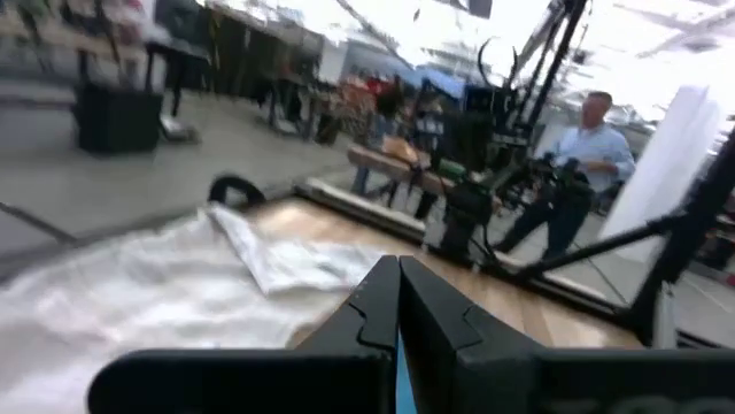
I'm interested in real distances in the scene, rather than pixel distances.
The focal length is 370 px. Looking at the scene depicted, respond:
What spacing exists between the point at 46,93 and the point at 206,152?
4.586 feet

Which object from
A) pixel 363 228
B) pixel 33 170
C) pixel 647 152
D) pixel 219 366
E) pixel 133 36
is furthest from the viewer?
pixel 647 152

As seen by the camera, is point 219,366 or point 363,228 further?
point 363,228

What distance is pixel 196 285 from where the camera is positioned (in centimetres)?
41.6

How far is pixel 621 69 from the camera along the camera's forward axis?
4.097m

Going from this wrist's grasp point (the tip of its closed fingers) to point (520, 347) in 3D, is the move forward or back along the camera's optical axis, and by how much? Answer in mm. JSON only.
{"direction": "back", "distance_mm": 53}

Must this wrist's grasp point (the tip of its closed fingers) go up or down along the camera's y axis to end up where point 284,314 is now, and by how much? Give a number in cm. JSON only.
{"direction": "down", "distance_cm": 9.7}

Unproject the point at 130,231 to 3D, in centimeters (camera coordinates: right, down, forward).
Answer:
(-139.0, 12.3, 213.7)

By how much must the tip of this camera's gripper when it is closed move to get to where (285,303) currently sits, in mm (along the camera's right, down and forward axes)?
(-110, 90, 327)

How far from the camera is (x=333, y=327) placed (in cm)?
6.3

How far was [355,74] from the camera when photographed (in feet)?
16.845

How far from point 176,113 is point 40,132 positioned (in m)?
1.401

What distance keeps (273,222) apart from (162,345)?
14.19 inches

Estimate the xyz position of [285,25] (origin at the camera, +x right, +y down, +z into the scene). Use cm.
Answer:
(-117.4, -255.1, 511.6)

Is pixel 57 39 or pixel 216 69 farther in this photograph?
pixel 216 69

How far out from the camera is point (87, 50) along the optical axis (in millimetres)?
3289

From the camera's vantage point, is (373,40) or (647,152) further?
(373,40)

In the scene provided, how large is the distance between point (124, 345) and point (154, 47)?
13.568 feet

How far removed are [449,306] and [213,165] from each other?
4.052 meters

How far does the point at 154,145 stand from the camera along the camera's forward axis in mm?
3476

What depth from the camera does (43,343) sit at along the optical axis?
270 mm

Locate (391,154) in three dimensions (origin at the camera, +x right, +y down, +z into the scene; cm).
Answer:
(11.1, -29.7, 198.8)

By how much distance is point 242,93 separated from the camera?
5177mm

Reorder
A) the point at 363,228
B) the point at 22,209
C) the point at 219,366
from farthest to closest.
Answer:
the point at 22,209 → the point at 363,228 → the point at 219,366

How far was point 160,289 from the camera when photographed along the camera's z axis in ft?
1.278

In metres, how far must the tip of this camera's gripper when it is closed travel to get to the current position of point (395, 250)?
0.620

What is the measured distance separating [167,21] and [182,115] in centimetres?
123.6
